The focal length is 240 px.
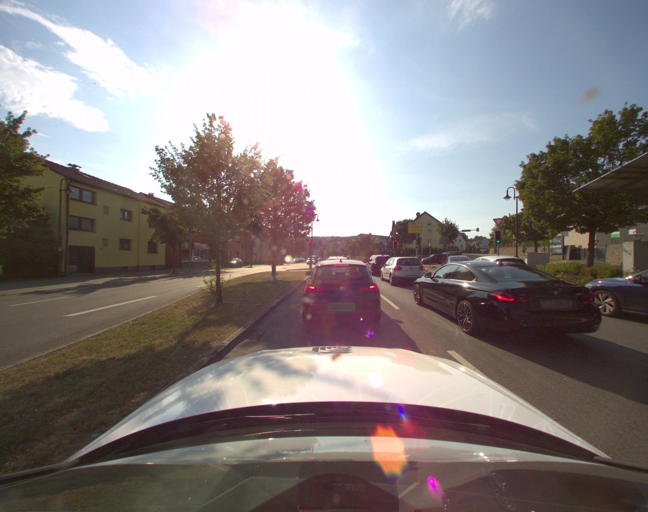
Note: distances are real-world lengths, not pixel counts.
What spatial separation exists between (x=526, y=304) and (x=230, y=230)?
7634 mm

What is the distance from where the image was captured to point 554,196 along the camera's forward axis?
12171mm

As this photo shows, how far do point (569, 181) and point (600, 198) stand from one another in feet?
7.55

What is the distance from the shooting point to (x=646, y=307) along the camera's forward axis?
5047mm

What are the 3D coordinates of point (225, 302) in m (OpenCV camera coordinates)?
(-3.17, 1.45, 7.47)

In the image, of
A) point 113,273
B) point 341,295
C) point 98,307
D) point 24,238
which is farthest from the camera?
point 113,273

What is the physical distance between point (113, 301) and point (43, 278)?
44.7ft

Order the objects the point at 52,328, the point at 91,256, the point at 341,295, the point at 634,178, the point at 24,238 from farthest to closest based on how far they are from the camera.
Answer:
the point at 91,256 > the point at 24,238 > the point at 634,178 > the point at 52,328 > the point at 341,295

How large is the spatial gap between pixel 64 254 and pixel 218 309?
63.9ft

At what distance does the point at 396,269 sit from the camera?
12.2 metres

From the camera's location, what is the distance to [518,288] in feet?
12.9

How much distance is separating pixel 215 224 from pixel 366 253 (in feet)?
202

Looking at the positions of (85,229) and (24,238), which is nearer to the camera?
(24,238)

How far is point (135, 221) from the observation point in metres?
23.8

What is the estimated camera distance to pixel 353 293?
496cm

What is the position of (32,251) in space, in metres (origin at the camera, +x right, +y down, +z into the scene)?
(-19.28, -0.20, 15.80)

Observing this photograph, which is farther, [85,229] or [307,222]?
[85,229]

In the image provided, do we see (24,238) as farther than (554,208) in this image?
Yes

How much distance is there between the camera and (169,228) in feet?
68.2

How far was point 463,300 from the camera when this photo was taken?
4801 millimetres

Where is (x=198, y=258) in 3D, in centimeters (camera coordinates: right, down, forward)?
(-1918, 62, 3581)

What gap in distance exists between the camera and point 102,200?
2035 cm

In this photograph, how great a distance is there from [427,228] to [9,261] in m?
71.8
